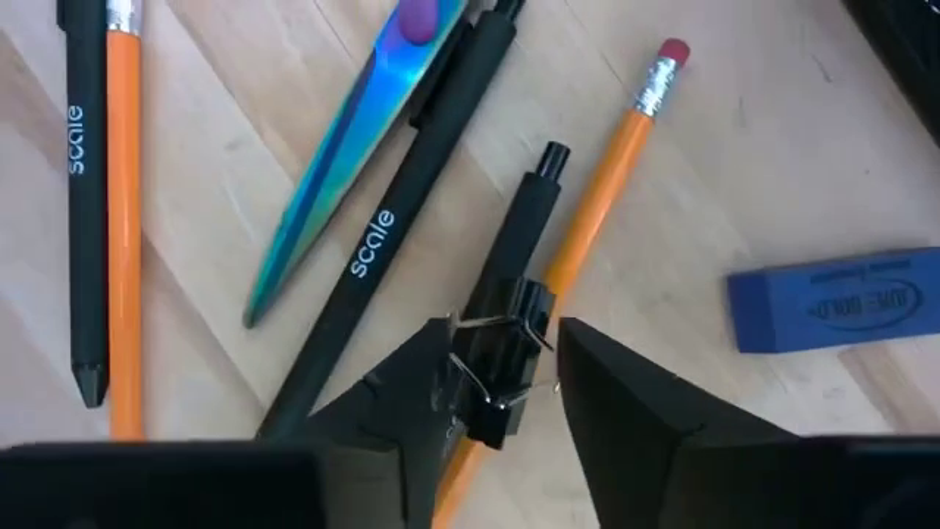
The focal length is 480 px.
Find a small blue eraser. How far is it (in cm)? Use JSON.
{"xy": [859, 300], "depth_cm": 11.2}
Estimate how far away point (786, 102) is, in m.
0.117
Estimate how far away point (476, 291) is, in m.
0.119
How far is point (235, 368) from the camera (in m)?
0.133
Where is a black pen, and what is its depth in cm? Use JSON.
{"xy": [491, 37], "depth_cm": 11.7}
